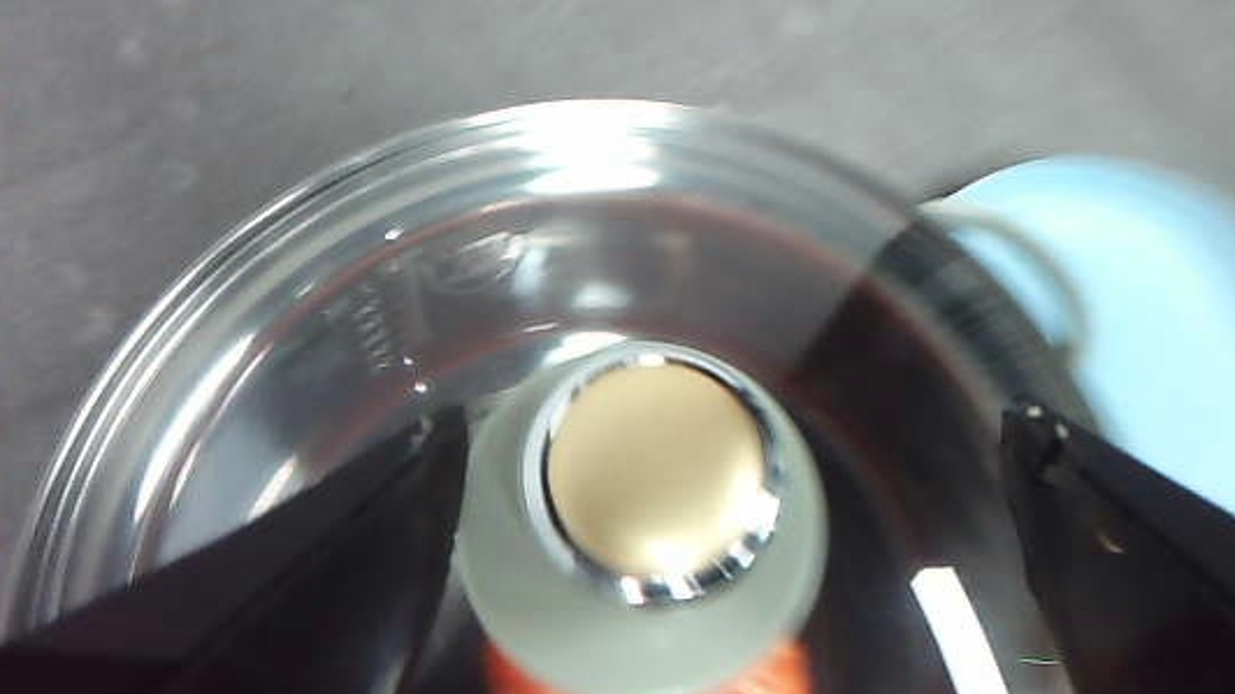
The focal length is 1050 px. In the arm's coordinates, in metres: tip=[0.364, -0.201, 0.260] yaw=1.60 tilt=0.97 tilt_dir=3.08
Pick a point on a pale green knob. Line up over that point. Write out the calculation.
Pale green knob: pixel (648, 511)
Where the gripper would land: (695, 570)
Gap right in the picture ≈ -0.008 m
Gap up in the picture ≈ 0.009 m
Picture right, in the arm's axes = (cos(yaw), sin(yaw)) = (cos(1.60), sin(1.60)) = (-0.029, 1.000)
Picture up, in the arm's axes = (-sin(yaw), cos(yaw)) = (-1.000, -0.029)
Move = gap right * picture right + gap up * picture up = -0.008 * (-0.029, 1.000) + 0.009 * (-1.000, -0.029) = (-0.009, -0.008) m
Target = tip + move = (0.364, -0.201) + (-0.009, -0.008) = (0.355, -0.209) m
Length of the move = sqrt((-0.009)^2 + (-0.008)^2) = 0.012 m
Lined up to begin with (within 0.02 m)? 0.012 < 0.02, so yes
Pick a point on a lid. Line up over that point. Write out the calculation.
Lid: pixel (419, 316)
Where the gripper would land: (695, 570)
Gap right in the picture ≈ -0.066 m
Gap up in the picture ≈ 0.081 m
Picture right, in the arm's axes = (cos(yaw), sin(yaw)) = (cos(1.60), sin(1.60)) = (-0.029, 1.000)
Picture up, in the arm's axes = (-sin(yaw), cos(yaw)) = (-1.000, -0.029)
Move = gap right * picture right + gap up * picture up = -0.066 * (-0.029, 1.000) + 0.081 * (-1.000, -0.029) = (-0.079, -0.068) m
Target = tip + move = (0.364, -0.201) + (-0.079, -0.068) = (0.285, -0.269) m
Length of the move = sqrt((-0.079)^2 + (-0.068)^2) = 0.104 m
Lined up to begin with (within 0.02 m)? 0.104 >= 0.02, so no
